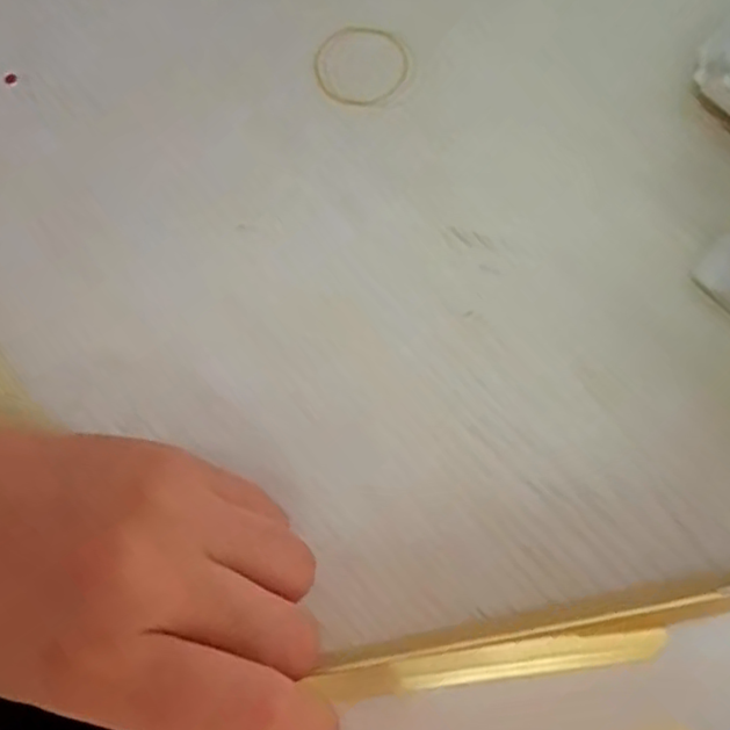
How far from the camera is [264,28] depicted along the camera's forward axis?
27.9 centimetres

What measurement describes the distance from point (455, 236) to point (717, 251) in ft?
0.272

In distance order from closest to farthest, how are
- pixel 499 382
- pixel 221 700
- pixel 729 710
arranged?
pixel 221 700 → pixel 729 710 → pixel 499 382

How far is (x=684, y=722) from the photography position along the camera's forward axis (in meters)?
0.191

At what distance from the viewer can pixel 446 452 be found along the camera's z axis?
22.2 cm

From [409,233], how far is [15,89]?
0.518ft

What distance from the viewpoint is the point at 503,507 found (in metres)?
0.217

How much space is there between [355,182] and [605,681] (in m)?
0.173

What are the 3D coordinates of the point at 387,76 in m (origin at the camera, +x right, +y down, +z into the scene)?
(0.008, -0.106, 0.268)

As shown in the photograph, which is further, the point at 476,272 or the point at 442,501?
the point at 476,272

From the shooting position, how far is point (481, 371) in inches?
9.13

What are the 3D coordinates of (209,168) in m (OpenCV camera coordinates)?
(-0.055, -0.069, 0.257)

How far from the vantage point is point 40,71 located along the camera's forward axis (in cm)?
27.4

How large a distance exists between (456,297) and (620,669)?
11.8 centimetres

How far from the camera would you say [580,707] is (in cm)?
19.5

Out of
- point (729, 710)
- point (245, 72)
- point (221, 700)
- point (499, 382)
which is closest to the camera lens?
point (221, 700)

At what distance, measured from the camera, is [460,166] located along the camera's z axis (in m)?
0.258

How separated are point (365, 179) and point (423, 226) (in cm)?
2.8

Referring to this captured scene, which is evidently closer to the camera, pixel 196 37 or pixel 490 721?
pixel 490 721

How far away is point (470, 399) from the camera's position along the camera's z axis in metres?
0.229

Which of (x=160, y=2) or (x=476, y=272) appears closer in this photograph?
(x=476, y=272)

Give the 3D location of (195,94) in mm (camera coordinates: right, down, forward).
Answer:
(-63, -100, 271)

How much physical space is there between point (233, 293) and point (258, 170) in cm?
4.7
